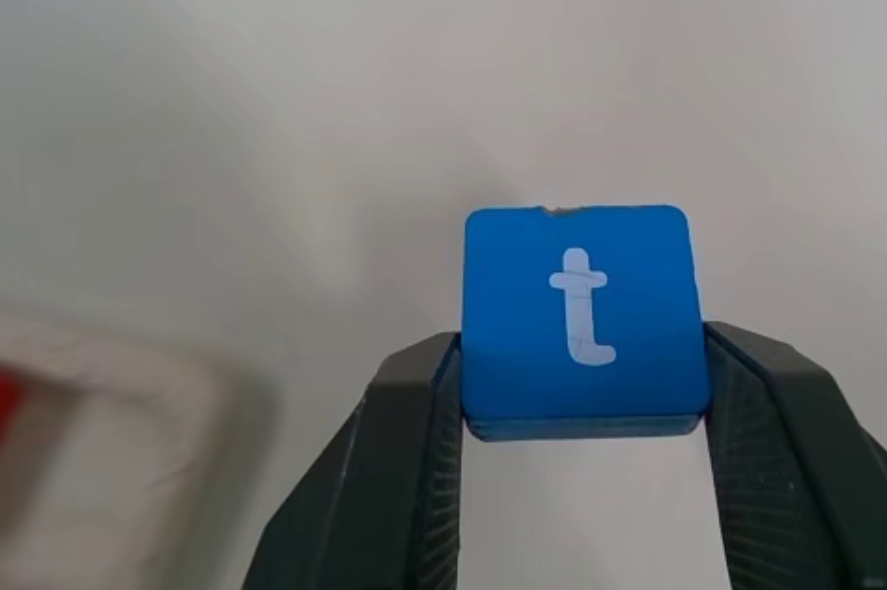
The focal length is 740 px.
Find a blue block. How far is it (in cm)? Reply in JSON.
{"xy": [581, 301], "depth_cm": 9.9}
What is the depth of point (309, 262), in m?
0.153
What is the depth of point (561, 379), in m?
0.094
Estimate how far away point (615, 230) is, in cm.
10.4
